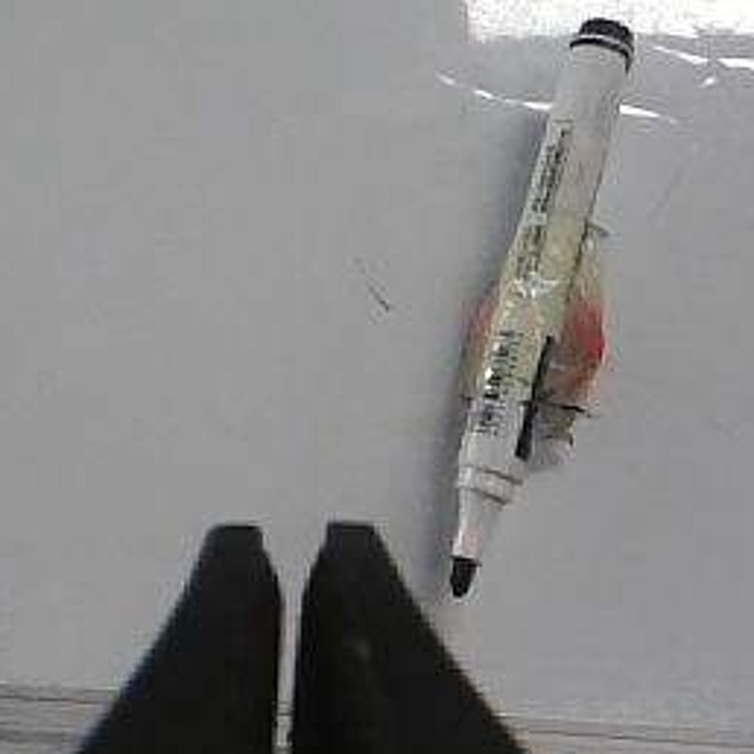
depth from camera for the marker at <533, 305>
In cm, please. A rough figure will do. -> about 32 cm
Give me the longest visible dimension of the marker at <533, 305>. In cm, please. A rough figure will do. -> about 13 cm
